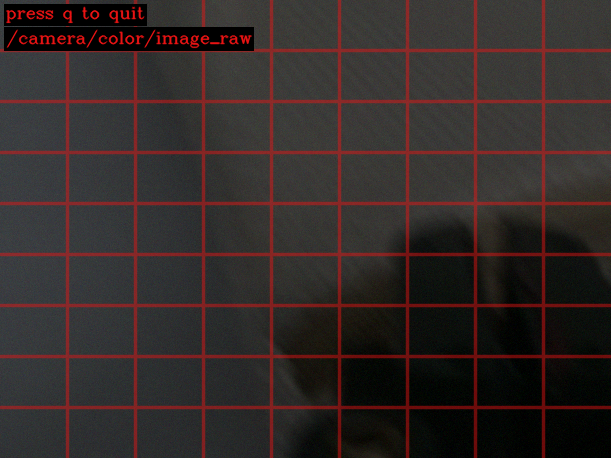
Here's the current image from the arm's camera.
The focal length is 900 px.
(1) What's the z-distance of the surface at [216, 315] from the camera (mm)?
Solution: roughly 183 millimeters
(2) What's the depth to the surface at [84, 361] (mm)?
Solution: roughly 173 millimeters
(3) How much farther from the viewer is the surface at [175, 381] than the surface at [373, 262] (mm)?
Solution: roughly 26 millimeters
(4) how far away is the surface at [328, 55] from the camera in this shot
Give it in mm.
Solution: roughly 193 millimeters
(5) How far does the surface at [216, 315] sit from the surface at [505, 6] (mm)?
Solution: roughly 103 millimeters
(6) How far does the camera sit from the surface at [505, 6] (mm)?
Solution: roughly 214 millimeters
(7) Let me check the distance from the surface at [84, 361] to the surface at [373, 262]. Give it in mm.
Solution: roughly 61 millimeters
